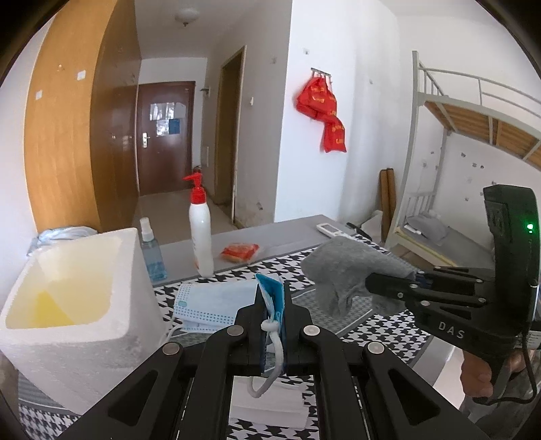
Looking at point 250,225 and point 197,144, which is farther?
point 197,144

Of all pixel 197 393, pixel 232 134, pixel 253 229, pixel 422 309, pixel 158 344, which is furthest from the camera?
pixel 232 134

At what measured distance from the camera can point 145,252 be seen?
33.9 cm

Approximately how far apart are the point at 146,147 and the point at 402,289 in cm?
387.7

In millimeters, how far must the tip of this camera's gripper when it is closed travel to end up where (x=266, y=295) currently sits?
43

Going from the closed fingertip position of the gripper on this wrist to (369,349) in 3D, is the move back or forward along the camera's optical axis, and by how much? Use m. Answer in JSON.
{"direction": "back", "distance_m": 0.066}

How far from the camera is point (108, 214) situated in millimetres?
1226

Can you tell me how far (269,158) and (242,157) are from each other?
1.653ft

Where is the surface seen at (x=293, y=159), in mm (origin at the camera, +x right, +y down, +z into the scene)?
(156, -555, 1442)

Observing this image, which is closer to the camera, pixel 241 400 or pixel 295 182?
pixel 241 400

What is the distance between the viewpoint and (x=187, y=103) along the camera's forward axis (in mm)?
2881

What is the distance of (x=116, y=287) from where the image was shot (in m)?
0.130

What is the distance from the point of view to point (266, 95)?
136.1 cm

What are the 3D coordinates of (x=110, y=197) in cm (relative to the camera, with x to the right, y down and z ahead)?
(-132.8, -30.9, 130.9)

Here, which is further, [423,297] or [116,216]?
[116,216]

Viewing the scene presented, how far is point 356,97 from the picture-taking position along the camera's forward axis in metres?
1.453

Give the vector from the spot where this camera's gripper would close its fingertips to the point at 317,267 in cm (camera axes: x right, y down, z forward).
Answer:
(4.5, -0.3, 6.9)

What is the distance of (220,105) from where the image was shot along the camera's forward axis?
7.458 feet

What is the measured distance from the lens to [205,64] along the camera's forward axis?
2651mm

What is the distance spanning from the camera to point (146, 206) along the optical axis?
273.7 centimetres

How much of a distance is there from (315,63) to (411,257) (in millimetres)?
1731

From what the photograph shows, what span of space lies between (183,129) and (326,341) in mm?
3897

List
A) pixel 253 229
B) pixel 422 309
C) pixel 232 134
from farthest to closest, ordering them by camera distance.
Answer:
pixel 232 134, pixel 253 229, pixel 422 309

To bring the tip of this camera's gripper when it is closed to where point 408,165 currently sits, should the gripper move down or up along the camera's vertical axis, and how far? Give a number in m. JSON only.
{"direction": "up", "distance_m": 0.521}

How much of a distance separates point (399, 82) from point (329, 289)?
9.069 ft

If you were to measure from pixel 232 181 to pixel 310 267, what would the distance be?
2.477 meters

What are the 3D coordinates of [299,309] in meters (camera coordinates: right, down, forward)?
(0.013, 0.035, 0.094)
